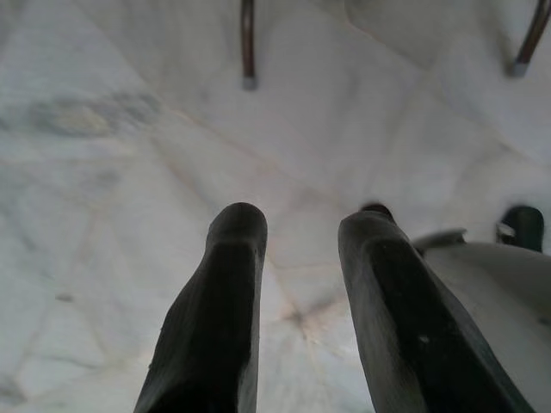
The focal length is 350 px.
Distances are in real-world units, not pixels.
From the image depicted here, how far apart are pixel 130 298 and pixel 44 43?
525 mm

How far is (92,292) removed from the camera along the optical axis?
67.5cm

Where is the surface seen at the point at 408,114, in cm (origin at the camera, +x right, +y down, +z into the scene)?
(22.5, -15.7, 60.2)

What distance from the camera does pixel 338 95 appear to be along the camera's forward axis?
1.995 ft

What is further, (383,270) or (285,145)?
(285,145)

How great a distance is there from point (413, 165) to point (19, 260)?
77.7 centimetres

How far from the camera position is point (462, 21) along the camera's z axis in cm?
58.8

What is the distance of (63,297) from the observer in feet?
2.25

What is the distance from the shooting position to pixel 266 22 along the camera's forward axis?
0.61m

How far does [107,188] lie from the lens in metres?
0.66

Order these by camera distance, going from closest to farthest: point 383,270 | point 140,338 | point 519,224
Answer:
point 383,270 < point 519,224 < point 140,338

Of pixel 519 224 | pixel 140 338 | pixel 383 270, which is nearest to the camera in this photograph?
pixel 383 270

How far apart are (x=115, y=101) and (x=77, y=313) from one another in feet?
1.37

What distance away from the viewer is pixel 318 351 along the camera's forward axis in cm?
63.9

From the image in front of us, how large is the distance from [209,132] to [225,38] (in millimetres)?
167

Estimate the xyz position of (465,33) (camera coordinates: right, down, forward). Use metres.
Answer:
(0.317, -0.291, 0.588)

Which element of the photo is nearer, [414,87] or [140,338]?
[414,87]

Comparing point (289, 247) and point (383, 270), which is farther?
point (289, 247)

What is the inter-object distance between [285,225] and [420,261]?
0.56 meters

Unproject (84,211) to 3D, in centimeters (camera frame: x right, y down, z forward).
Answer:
(-36.8, 1.0, 66.6)

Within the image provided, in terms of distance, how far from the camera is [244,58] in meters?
0.56

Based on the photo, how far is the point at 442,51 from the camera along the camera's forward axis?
23.33 inches

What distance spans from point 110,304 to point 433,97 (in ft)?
2.30
